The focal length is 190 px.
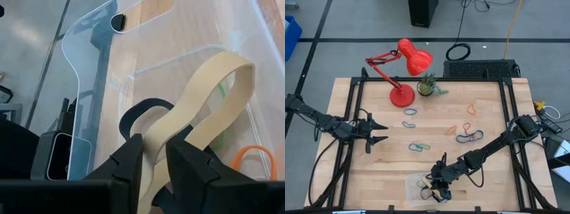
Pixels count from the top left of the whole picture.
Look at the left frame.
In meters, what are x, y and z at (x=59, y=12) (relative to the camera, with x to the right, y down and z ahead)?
(-0.979, -1.110, 2.192)

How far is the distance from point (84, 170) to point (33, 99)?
183.1 cm

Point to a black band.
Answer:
(142, 110)

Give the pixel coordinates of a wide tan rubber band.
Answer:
(222, 89)

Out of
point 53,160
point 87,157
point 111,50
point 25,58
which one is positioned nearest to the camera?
point 53,160

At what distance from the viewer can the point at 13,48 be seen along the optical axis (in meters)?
2.439

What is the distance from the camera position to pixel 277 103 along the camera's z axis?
0.140 m

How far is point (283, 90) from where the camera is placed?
0.464 feet

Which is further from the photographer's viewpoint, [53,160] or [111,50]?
[111,50]

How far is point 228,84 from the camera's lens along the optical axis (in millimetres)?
161

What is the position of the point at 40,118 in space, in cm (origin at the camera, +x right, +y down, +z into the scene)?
(-86.6, 9.7, 157.5)

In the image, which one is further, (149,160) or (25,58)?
(25,58)

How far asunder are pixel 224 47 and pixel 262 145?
3.61 inches

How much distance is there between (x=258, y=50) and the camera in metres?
0.161

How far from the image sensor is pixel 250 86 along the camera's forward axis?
12.8 cm

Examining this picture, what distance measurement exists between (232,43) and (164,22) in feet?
0.282

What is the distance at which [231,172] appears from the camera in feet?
0.210

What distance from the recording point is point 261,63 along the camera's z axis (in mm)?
156

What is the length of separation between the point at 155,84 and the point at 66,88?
4.945ft
